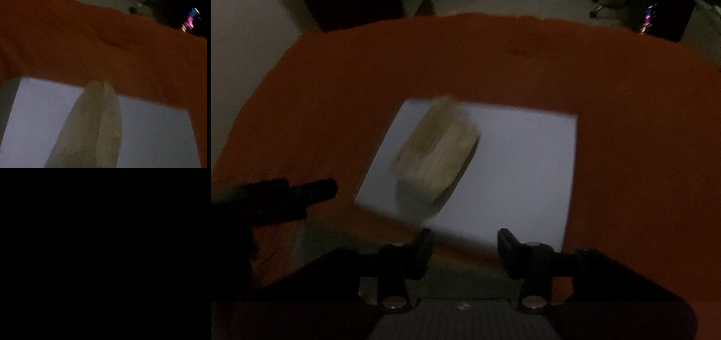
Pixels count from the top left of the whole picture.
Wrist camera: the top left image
Q: Estimate the camera's range to the smooth white sheet near (155, 145). In centimeters, please. Roughly is fine.
A: Roughly 38 centimetres
Q: In terms of distance from the camera, does the spot at pixel (197, 145) exceed the spot at pixel (139, 149)?
A: Yes
Q: Distance, the spot at pixel (197, 145) to the spot at pixel (23, 32)? In centimeters, please. Roughly is fine.
A: Roughly 46 centimetres
Q: Where along the depth axis is the spot at pixel (23, 32), counting from the camera? In centimeters, please. Roughly is fine.
A: Roughly 52 centimetres
Q: need distance the spot at pixel (129, 58) to the smooth white sheet near (155, 145)
In centimeters, please. Roughly is fine.
A: Roughly 25 centimetres
Q: How far is the spot at pixel (143, 149) located from the spot at pixel (117, 77)? In centimeters, please. Roughly is fine.
A: Roughly 19 centimetres
Q: does the spot at pixel (117, 77) exceed 20 centimetres in distance from the camera
A: Yes
